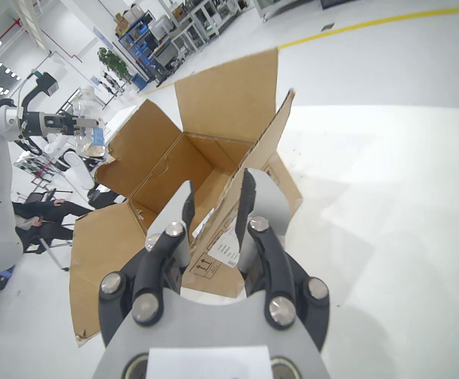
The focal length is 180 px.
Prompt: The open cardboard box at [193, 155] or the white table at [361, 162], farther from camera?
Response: The open cardboard box.

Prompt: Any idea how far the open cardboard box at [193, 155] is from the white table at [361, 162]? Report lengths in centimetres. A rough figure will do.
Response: About 40 centimeters.

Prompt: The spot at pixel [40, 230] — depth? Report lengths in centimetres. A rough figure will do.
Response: About 183 centimeters.

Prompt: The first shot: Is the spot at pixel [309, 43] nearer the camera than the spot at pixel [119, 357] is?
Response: Nope.

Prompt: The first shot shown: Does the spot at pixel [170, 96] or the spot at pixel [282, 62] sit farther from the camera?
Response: The spot at pixel [170, 96].

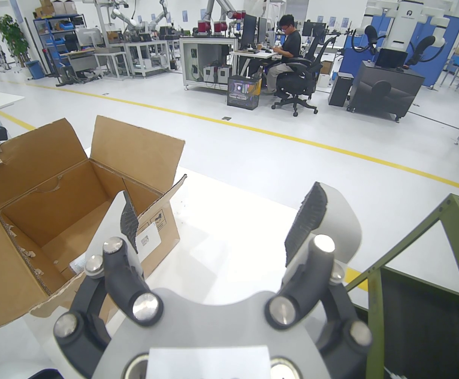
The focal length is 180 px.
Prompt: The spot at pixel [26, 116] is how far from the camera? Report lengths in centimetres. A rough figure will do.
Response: About 253 centimeters.

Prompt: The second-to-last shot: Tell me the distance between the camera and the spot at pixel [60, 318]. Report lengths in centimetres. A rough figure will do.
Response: About 169 centimeters.

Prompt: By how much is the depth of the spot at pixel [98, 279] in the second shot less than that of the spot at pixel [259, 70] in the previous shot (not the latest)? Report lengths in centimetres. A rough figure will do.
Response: 16 centimeters.

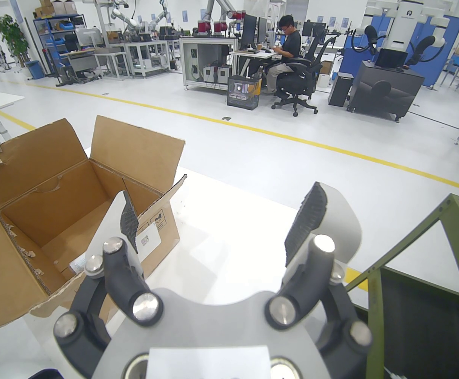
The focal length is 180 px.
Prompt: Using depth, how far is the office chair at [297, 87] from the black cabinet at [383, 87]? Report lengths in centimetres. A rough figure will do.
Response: About 122 centimeters.

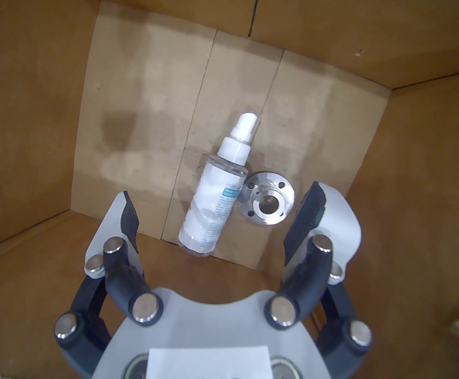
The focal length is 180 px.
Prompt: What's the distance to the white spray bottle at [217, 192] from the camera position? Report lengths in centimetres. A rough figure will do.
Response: About 15 centimeters.

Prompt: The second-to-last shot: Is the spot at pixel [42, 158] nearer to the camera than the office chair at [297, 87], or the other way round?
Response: The spot at pixel [42, 158].

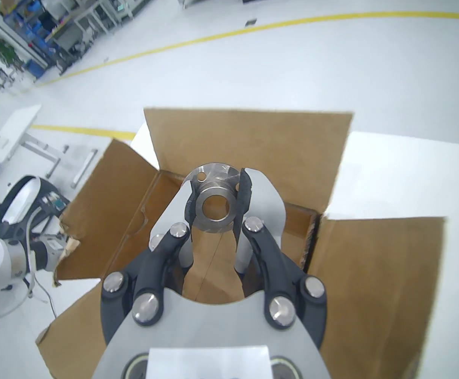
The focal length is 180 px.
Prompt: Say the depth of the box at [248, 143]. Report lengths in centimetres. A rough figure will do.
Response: About 23 centimeters.

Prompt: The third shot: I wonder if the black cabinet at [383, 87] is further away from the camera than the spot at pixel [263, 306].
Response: Yep.

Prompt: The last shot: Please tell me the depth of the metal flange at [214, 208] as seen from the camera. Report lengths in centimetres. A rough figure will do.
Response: About 13 centimeters.

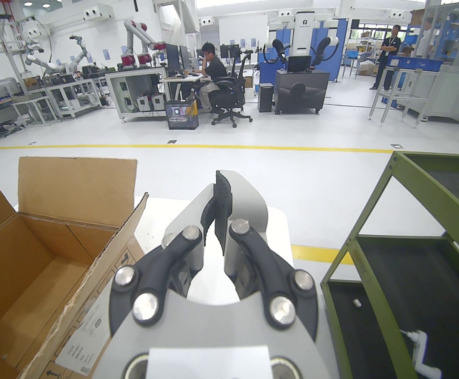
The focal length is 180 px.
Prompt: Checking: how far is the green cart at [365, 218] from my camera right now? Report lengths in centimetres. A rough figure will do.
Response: About 58 centimeters.

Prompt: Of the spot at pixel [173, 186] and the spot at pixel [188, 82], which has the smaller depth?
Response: The spot at pixel [173, 186].

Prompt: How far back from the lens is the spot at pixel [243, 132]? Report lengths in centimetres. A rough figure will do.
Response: About 263 centimeters.

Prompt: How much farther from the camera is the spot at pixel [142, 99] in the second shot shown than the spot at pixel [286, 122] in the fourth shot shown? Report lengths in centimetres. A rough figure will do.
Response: 288 centimeters.

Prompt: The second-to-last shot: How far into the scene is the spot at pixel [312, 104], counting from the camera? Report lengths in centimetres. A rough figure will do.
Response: About 121 centimeters.

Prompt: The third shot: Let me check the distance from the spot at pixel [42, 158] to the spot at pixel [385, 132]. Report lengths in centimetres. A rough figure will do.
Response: About 330 centimeters.

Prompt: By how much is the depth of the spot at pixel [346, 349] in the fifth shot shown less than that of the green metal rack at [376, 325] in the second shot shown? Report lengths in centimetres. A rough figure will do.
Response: 35 centimeters.

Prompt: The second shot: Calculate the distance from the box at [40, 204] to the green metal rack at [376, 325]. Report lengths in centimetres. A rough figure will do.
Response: About 94 centimeters.

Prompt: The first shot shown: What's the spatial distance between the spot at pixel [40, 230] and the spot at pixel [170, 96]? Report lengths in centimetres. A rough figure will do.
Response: About 319 centimeters.

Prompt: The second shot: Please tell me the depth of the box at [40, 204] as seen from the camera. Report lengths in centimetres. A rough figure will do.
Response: About 39 centimeters.

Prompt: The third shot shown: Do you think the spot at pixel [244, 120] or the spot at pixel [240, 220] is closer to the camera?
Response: The spot at pixel [240, 220].

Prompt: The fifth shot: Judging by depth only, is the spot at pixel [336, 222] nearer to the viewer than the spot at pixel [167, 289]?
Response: Nope.

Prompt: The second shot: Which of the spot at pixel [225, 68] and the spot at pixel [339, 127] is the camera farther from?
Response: The spot at pixel [225, 68].

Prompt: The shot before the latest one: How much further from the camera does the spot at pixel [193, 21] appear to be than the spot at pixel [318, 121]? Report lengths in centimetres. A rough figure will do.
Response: About 212 centimeters.

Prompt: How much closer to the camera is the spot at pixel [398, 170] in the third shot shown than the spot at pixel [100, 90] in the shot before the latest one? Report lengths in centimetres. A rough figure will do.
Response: 64 centimeters.

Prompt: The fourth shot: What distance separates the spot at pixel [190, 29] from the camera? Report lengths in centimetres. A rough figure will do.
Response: About 15 centimeters.

